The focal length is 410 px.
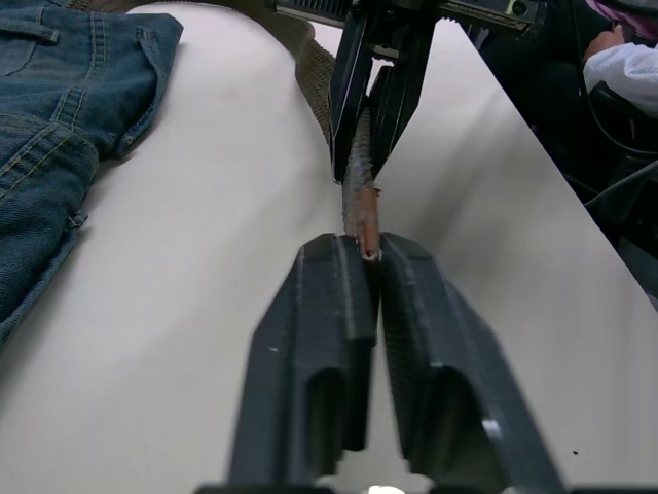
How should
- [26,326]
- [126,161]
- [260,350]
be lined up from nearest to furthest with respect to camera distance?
1. [260,350]
2. [26,326]
3. [126,161]

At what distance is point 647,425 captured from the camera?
16.8 cm

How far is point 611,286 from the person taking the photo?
0.718 feet

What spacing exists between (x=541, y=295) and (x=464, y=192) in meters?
0.084

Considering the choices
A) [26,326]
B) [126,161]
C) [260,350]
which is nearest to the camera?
[260,350]

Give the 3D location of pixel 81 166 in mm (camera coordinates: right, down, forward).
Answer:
(-122, -41, 203)

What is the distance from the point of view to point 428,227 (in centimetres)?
23.6

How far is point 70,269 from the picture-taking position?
18.7 centimetres

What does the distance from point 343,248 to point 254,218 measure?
143 millimetres

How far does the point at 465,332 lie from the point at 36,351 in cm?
16.9

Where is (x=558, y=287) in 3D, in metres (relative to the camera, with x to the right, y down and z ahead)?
(0.127, 0.022, 0.215)

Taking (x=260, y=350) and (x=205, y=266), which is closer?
(x=260, y=350)

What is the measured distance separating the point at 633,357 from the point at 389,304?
0.181 m

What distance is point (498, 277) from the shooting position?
0.215 meters

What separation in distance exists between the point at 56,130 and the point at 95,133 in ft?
0.074

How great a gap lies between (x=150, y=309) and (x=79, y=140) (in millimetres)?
98

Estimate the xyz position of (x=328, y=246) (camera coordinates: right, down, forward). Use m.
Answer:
(0.001, 0.000, 0.082)

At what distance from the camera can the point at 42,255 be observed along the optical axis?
170mm

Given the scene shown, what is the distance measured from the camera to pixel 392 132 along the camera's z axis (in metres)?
0.146

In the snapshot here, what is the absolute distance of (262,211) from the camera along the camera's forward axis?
0.222 m

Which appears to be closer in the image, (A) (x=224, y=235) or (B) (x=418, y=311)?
(B) (x=418, y=311)

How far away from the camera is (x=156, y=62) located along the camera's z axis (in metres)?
0.284
